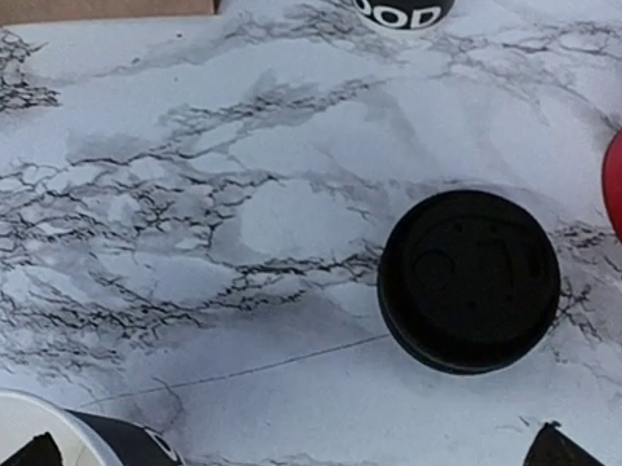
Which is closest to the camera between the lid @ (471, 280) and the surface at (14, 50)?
the lid @ (471, 280)

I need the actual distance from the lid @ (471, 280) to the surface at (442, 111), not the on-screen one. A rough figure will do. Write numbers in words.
one hundred five millimetres

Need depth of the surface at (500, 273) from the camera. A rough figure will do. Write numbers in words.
two hundred thirty-one millimetres

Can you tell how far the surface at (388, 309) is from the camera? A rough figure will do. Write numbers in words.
two hundred thirty-eight millimetres

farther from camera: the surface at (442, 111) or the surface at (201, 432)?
the surface at (442, 111)

